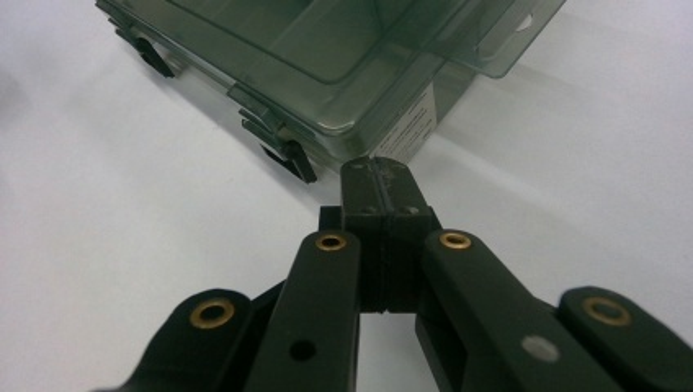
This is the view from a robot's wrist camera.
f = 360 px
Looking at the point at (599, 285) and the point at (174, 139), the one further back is the point at (174, 139).
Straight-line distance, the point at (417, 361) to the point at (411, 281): 4 centimetres.
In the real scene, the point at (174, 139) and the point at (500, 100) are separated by 15 centimetres, point to point.
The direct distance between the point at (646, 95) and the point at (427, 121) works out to 7 centimetres.
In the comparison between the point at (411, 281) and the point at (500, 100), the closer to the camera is the point at (411, 281).
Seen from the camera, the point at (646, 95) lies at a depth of 12 centimetres.
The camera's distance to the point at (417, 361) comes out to 11 centimetres.
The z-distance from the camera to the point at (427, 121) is 13 centimetres.
